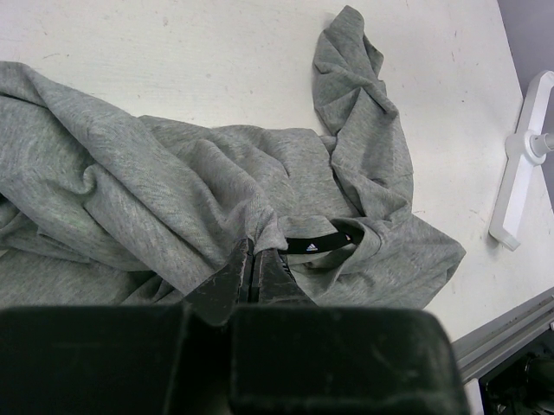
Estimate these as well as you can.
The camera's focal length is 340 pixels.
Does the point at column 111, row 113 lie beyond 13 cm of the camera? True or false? true
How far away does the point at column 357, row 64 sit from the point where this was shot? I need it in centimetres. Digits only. 35.0
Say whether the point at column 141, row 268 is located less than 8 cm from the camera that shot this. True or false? false
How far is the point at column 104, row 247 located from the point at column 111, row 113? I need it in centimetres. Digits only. 8.0
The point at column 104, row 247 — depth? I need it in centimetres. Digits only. 19.2
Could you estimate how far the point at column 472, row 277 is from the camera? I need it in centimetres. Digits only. 43.0
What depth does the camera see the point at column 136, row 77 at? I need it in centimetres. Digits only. 26.0
